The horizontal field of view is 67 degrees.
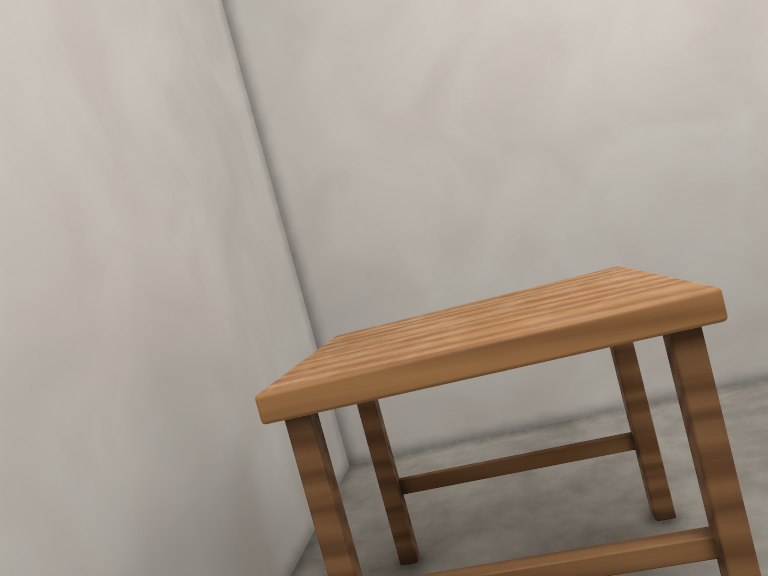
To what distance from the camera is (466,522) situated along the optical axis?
122.4 cm

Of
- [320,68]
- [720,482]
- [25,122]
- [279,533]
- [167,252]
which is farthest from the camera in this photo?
[320,68]

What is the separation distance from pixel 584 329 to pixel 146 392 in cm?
64.1

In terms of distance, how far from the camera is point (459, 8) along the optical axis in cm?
160.1

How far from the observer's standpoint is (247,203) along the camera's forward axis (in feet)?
4.894

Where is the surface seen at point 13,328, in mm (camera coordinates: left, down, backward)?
(428, 47, -669)

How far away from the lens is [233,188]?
1.425 metres

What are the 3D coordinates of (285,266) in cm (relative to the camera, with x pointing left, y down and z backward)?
(28.2, -6.2, -165.8)

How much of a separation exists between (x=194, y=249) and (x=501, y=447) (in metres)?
0.973

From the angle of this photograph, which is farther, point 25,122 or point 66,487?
point 25,122

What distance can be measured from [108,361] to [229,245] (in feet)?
1.775

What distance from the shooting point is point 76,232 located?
818 mm

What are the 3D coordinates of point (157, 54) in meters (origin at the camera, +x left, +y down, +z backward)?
(0.472, -0.486, -1.205)

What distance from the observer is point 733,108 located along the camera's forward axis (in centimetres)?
152.0

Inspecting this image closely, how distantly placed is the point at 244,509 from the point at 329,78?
3.879 feet

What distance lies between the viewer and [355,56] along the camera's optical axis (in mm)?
1655

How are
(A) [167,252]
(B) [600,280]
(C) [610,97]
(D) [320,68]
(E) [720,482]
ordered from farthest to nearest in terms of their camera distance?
(D) [320,68], (C) [610,97], (A) [167,252], (B) [600,280], (E) [720,482]

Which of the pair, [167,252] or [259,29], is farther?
[259,29]

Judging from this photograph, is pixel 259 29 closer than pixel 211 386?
No

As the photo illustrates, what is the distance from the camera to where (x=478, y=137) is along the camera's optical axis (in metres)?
1.624

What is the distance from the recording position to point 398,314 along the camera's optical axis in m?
1.704

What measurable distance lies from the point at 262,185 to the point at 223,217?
13.53 inches

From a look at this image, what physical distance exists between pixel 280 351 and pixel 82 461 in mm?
747
